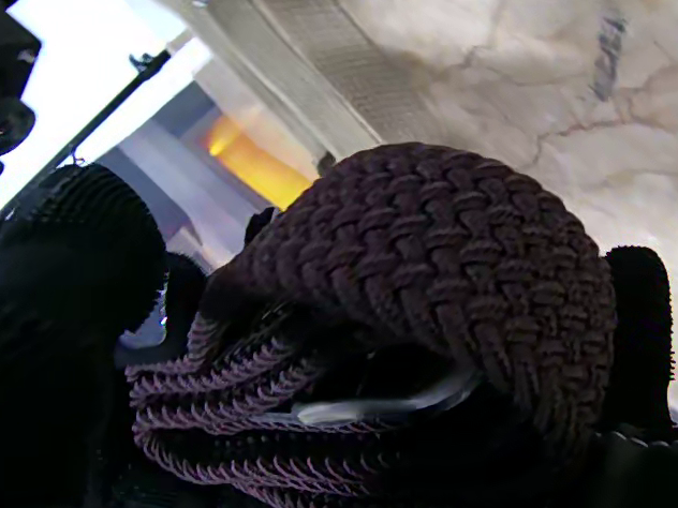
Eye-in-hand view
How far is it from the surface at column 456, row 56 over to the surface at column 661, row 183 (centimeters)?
The distance is about 10.8 centimeters.
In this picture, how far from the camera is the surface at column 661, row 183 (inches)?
8.6 inches from the camera.
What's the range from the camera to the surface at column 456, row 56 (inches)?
I'd estimate 10.5 inches.
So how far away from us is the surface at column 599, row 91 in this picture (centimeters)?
Close to 20.6 centimeters.
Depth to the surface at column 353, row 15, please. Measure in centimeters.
Roughly 31.6 centimeters.
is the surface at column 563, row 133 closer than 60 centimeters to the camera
Yes
